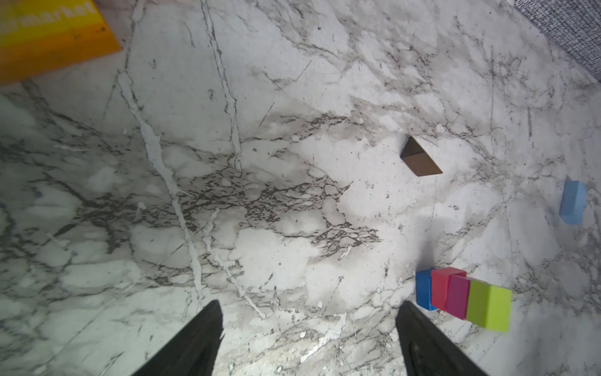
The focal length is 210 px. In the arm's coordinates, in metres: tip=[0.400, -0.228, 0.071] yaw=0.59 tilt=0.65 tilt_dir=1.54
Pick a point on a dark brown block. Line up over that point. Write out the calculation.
Dark brown block: at (416, 158)
Where the gripper would land: (271, 272)
Offset right in the picture: about 0.130 m
Offset up in the picture: about 0.085 m
Picture right, in the arm's axes = (cos(yaw), sin(yaw)) = (cos(0.59), sin(0.59)) = (0.831, 0.556)
Picture up, in the arm's axes = (-sin(yaw), cos(yaw)) = (-0.556, 0.831)
Move = offset right * picture right + offset up * picture up = 0.130 * (0.831, 0.556) + 0.085 * (-0.556, 0.831) = (0.061, 0.143) m
Target = tip + move = (0.400, -0.228) + (0.061, 0.143) = (0.461, -0.085) m
Distance to move = sqrt(0.061^2 + 0.143^2) = 0.155 m
Lined up to begin with (within 0.02 m)? 0.155 >= 0.02, so no
